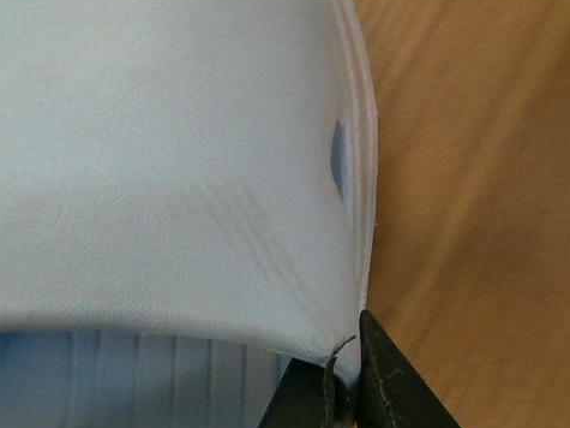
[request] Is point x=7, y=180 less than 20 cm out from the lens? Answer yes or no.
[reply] Yes
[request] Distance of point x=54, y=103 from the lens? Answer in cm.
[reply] 8.1 cm
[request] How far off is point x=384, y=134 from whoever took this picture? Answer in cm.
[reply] 15.8 cm
